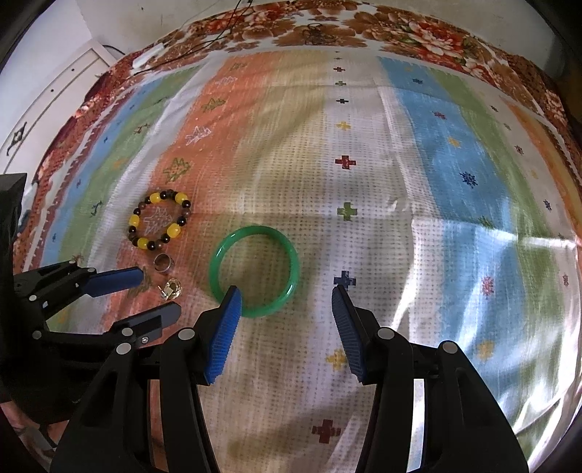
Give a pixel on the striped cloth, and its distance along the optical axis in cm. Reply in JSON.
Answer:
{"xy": [400, 181], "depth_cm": 18.4}

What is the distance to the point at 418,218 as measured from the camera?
0.539 ft

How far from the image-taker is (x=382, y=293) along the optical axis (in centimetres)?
15.0

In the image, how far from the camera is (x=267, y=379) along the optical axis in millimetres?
138

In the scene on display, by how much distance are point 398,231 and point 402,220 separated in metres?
0.011

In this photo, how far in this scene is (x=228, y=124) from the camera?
0.831ft

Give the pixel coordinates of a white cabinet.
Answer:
[43, 95]

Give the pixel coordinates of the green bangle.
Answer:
(254, 271)

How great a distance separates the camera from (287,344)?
0.479 ft

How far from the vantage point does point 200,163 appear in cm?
23.0

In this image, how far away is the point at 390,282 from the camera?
5.96 inches

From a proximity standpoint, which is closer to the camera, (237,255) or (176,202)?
(237,255)

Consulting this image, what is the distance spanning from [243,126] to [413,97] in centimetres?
25.0

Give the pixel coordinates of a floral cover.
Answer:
(327, 26)

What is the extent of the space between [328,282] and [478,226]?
0.153 meters

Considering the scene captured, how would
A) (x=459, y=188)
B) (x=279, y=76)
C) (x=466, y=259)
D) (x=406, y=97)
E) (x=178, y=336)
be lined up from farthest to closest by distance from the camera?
1. (x=279, y=76)
2. (x=406, y=97)
3. (x=459, y=188)
4. (x=466, y=259)
5. (x=178, y=336)

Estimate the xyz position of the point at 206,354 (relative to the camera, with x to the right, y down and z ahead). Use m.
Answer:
(-0.030, 0.042, 0.069)

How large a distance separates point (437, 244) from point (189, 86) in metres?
0.471

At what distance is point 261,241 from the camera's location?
7.13 inches

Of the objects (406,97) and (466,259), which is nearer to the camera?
(466,259)

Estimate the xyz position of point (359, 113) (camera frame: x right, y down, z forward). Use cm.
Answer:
(8.5, -15.2, 23.3)

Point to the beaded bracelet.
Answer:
[159, 220]
